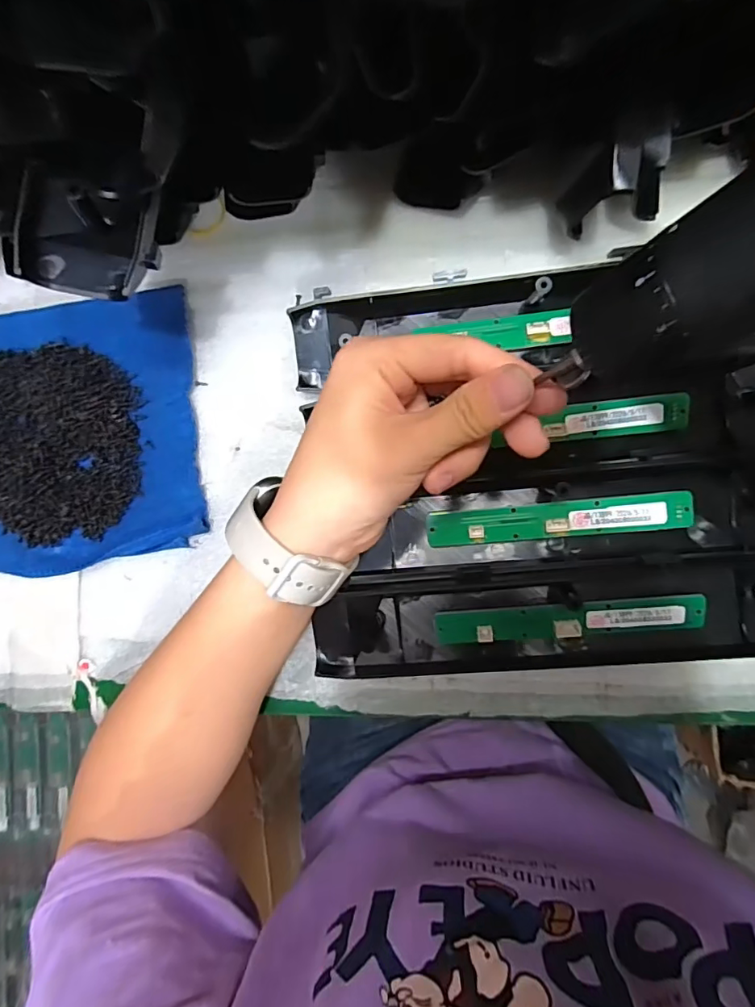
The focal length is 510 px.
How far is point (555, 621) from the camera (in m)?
0.265
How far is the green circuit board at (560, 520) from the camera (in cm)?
27.8
